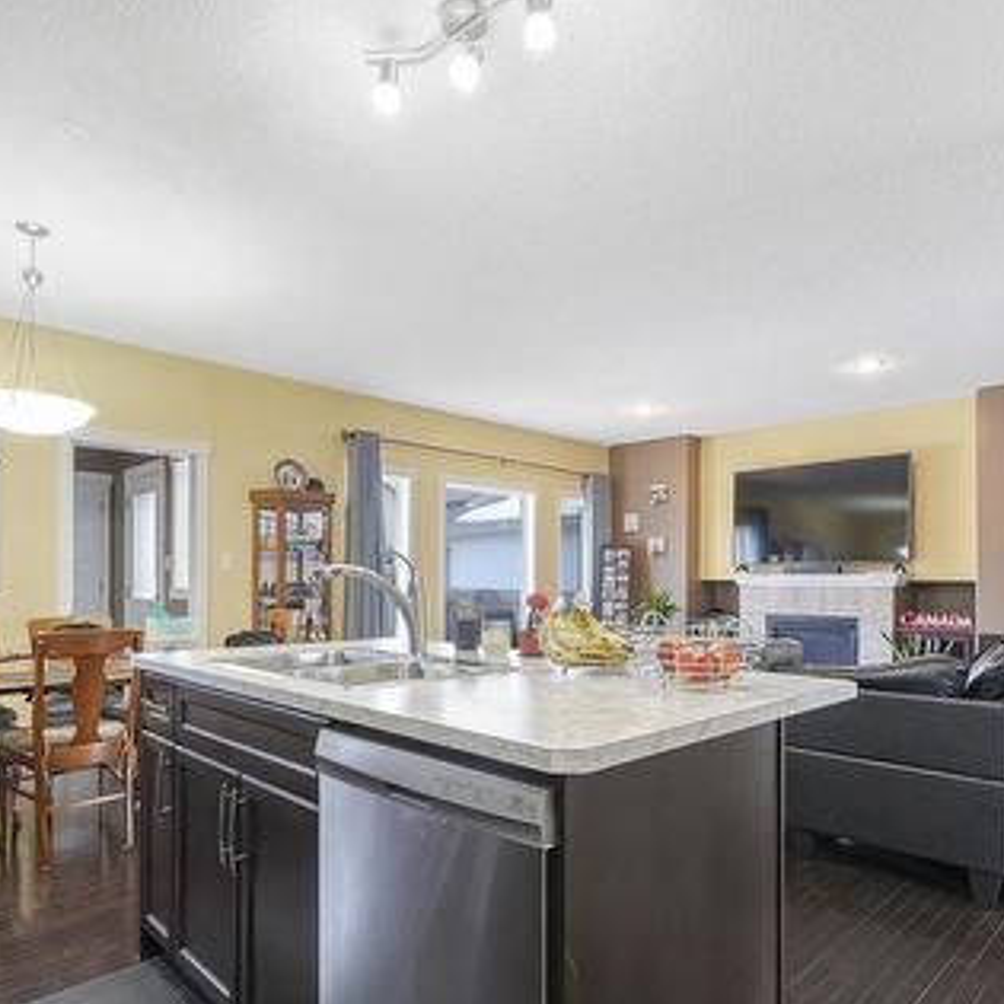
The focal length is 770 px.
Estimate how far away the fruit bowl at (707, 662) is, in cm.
157.9
